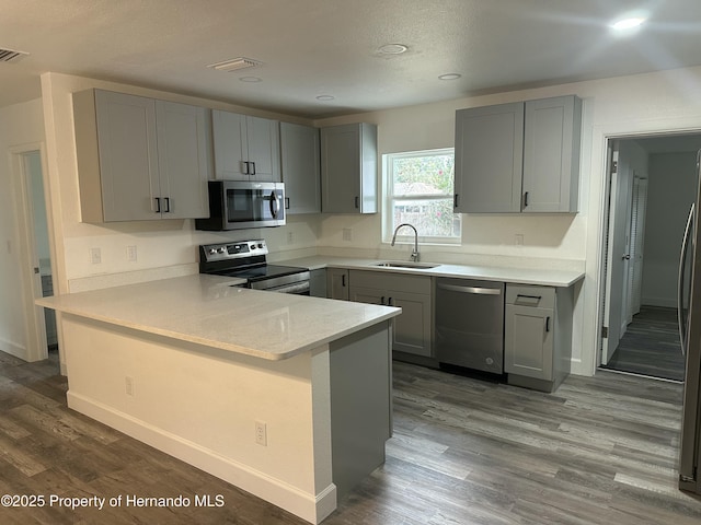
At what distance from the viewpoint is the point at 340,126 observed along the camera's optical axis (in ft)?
15.8

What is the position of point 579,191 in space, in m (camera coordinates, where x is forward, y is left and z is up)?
(3.86, -1.83, 0.56)

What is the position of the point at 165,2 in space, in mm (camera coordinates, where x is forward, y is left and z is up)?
(2154, 822, 1158)

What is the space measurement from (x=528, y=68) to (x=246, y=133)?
90.1 inches

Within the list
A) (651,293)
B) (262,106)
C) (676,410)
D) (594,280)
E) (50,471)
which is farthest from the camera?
(651,293)

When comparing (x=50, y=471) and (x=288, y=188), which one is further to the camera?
(x=288, y=188)

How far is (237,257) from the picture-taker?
14.5ft

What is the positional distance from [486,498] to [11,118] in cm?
474

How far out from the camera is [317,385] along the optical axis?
212cm

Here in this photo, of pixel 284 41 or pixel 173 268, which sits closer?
pixel 284 41

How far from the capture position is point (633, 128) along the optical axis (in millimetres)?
3598

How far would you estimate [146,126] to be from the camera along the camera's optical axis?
3.44 metres

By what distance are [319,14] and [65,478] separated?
106 inches

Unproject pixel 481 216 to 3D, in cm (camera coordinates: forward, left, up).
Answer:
(436, -118, 42)

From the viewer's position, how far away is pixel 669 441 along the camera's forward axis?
2.88 meters

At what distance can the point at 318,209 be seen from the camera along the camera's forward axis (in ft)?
16.5

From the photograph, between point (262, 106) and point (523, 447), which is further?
point (262, 106)

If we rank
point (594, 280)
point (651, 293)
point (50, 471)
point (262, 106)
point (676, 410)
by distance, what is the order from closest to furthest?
point (50, 471) → point (676, 410) → point (594, 280) → point (262, 106) → point (651, 293)

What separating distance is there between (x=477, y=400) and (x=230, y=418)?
1850 millimetres

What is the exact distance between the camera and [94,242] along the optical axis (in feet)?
11.6

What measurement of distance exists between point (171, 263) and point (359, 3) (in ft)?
8.71

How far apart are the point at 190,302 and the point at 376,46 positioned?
1.86 metres

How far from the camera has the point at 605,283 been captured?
407cm
